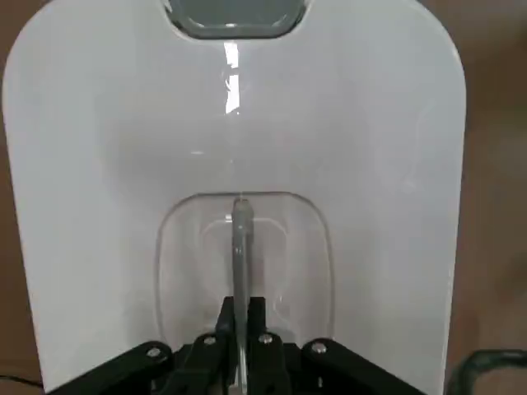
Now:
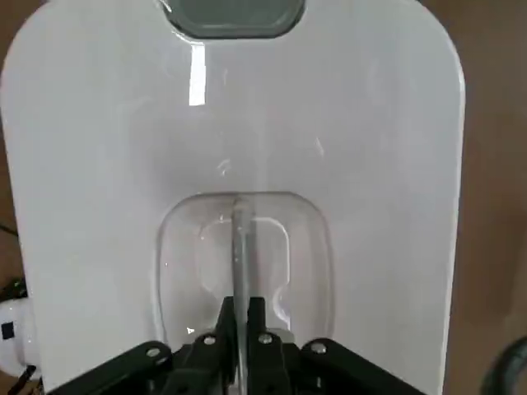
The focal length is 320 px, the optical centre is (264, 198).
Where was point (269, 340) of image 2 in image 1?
on the gripper
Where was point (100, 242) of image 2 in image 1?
out of view
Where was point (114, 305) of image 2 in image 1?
out of view
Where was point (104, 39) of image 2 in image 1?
hidden
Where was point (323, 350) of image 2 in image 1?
on the gripper
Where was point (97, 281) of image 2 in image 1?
out of view
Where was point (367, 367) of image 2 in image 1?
on the gripper
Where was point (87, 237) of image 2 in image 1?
out of view
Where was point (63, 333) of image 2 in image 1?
out of view
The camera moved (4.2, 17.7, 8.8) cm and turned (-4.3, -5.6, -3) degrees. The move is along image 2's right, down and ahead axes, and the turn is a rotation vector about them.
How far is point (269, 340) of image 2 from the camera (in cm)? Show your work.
Same point in image 1: it moves with the camera, so can't triangulate
Depth ≈ 10.7 cm
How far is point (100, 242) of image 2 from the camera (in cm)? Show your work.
Same point in image 1: out of view, so can't triangulate
Depth ≈ 16.3 cm
